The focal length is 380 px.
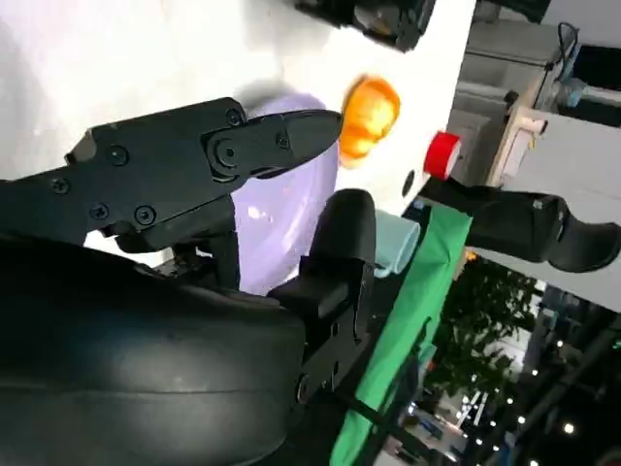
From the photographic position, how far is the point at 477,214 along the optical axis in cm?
138.6

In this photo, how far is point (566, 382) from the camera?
420.4cm

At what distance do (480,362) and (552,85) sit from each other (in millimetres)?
3124

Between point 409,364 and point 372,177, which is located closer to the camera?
point 372,177

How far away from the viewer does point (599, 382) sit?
4.12 m

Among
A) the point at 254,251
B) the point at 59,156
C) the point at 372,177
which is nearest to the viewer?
the point at 59,156

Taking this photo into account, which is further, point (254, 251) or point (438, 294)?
point (438, 294)

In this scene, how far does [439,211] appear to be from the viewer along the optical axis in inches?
45.23

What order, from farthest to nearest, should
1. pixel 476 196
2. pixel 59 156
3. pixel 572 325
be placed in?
pixel 572 325, pixel 476 196, pixel 59 156

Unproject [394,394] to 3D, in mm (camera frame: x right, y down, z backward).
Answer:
(249, 472, -1131)

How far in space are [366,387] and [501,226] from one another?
84.2cm

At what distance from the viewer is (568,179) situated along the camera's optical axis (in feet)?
6.61

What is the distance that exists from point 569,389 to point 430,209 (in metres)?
4.35

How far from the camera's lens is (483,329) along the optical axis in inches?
162.68

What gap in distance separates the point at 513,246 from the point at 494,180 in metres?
0.75

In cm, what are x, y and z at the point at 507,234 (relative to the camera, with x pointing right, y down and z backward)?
(70.9, -0.8, -136.2)

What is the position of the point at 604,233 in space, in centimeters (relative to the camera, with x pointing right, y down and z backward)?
(102.5, -1.1, -131.7)

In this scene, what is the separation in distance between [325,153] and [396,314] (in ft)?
2.29

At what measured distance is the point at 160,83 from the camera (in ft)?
0.73

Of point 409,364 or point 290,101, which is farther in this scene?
point 409,364

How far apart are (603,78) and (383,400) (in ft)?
8.97

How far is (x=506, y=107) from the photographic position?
2.02 metres

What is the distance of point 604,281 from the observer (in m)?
2.29
